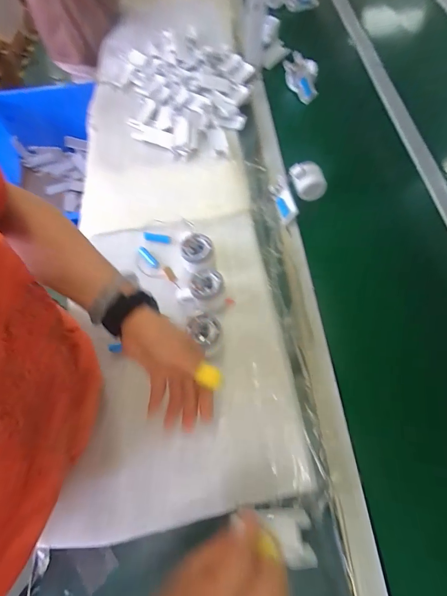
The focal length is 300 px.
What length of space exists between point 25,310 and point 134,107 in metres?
0.702

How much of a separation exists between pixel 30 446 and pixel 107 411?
24.1 centimetres

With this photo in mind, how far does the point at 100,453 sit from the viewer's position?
428 millimetres

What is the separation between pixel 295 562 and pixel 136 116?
86.9 centimetres

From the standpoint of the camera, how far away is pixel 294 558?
0.962 feet

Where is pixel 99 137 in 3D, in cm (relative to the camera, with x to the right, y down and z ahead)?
(-29.7, -38.4, 72.7)

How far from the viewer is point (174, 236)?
0.596 m

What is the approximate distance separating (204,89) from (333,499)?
0.900 m

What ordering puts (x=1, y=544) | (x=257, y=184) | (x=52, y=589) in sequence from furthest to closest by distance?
(x=257, y=184)
(x=52, y=589)
(x=1, y=544)

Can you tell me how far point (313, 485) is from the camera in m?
0.417

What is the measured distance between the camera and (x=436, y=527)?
0.672m

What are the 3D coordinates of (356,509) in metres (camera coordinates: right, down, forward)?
(0.181, 0.289, 0.412)

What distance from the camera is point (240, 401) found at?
0.473m

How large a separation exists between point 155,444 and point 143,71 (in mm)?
891

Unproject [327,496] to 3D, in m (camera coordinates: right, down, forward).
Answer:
(0.143, 0.274, 0.417)

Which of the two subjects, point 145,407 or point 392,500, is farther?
point 392,500

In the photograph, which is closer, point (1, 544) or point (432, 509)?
point (1, 544)

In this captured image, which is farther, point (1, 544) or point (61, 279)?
point (61, 279)

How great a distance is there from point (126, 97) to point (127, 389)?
747 millimetres

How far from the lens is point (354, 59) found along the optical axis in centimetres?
75.7

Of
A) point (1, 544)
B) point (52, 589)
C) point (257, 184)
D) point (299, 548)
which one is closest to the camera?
point (1, 544)

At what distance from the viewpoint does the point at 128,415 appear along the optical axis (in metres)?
0.455

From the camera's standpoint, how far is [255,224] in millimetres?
629
